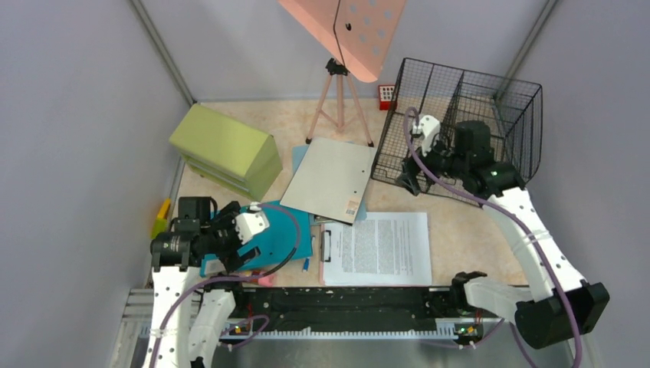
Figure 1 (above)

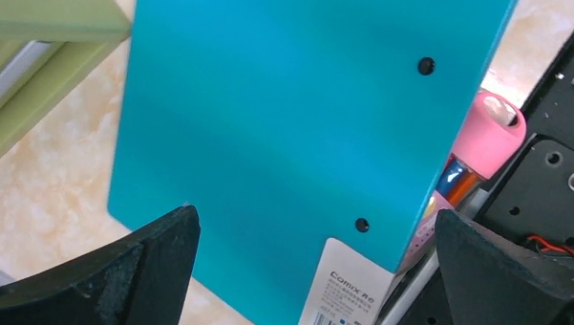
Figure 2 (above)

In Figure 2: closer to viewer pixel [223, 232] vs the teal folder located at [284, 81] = The teal folder located at [284, 81].
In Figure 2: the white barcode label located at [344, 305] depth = 9 inches.
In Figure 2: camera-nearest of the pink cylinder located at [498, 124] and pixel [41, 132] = The pink cylinder located at [498, 124].
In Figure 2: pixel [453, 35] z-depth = 7 inches.
